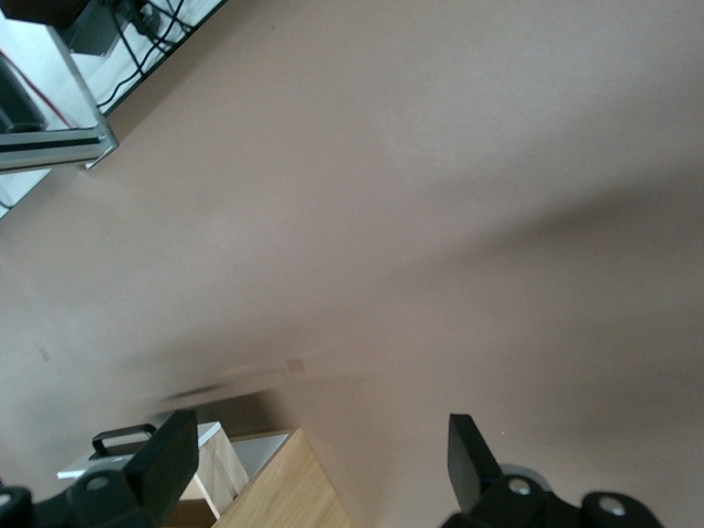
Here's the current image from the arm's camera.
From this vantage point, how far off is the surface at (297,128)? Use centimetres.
Depth: 50.5 cm.

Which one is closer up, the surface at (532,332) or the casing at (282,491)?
The surface at (532,332) sits closer.

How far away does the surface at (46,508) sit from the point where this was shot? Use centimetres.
Somewhere near 10.3 cm.

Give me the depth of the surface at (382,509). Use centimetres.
Around 66.7 cm.

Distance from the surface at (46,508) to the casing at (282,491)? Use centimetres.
That's roughly 57.8 cm.

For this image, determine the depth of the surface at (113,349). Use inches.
32.8 in from the camera.

